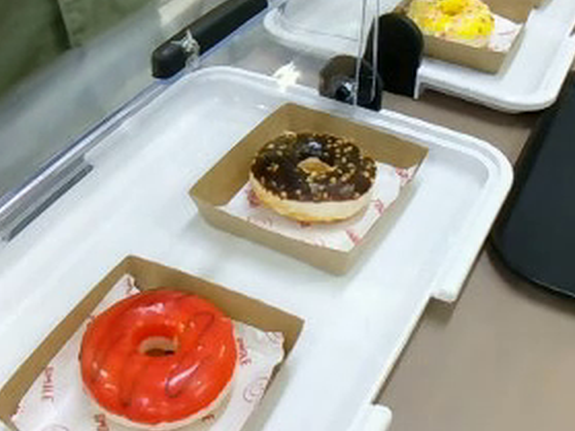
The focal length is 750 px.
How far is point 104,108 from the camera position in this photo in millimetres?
336

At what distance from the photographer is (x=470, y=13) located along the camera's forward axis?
2.527 feet

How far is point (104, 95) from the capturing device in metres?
0.342

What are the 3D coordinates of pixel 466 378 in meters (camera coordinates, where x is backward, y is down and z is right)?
(-0.451, 0.102, 0.112)

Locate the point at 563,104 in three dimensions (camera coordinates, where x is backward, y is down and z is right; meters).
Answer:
(-0.700, -0.112, 0.272)

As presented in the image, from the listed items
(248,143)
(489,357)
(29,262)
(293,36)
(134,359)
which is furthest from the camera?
(293,36)

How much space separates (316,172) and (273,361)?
173 mm

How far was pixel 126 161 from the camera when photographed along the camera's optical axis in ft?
2.001

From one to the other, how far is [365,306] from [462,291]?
72 mm

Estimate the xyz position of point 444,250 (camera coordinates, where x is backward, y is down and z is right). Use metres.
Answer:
(-0.535, 0.025, 0.114)

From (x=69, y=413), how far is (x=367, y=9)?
423 mm

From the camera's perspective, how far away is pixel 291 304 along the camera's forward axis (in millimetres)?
496

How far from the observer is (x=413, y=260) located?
526 millimetres

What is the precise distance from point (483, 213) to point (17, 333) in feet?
1.122

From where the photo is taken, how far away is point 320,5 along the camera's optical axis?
707 mm

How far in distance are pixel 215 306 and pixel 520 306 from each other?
8.25 inches

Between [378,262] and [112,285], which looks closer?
[112,285]

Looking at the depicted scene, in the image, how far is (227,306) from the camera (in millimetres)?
468

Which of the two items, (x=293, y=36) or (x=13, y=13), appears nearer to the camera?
(x=13, y=13)

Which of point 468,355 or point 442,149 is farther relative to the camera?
point 442,149

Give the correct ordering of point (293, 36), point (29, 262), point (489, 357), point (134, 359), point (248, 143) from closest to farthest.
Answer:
1. point (134, 359)
2. point (489, 357)
3. point (29, 262)
4. point (248, 143)
5. point (293, 36)

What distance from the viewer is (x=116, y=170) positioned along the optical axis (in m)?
0.603
